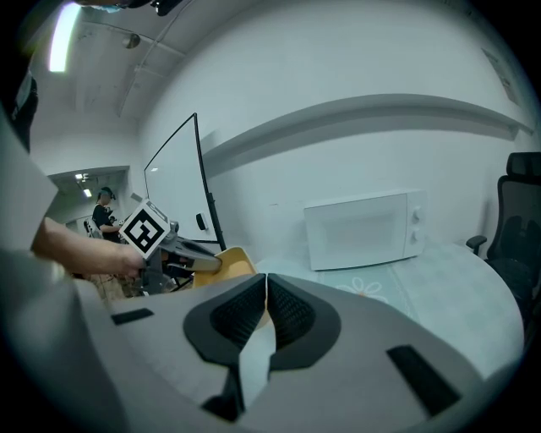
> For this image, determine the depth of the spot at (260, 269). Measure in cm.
55.6 cm.
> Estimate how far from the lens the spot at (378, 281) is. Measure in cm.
30.5 cm.
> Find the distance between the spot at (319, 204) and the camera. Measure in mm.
399 mm.
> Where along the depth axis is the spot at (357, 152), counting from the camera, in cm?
60.8 cm.
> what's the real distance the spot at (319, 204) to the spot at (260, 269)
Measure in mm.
383 mm.
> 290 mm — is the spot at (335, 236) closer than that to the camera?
No.
